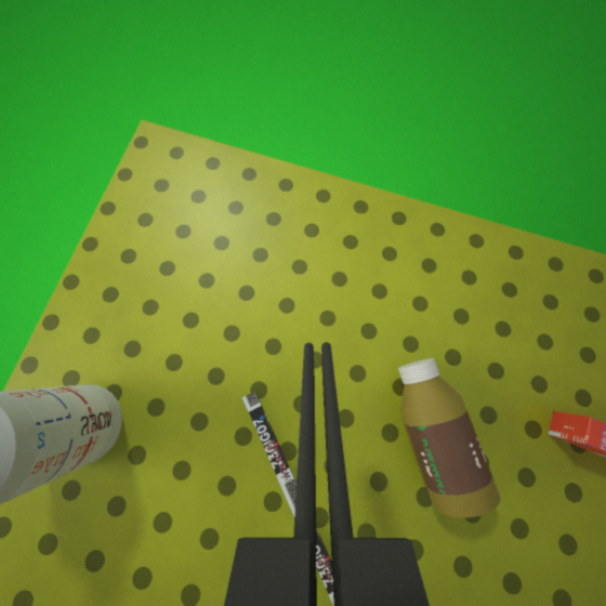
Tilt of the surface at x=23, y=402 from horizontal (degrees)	90°
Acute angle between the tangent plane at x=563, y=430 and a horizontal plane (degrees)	90°
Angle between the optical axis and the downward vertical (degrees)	12°
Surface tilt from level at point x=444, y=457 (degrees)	29°
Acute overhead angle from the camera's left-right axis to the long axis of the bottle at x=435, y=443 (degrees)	74°
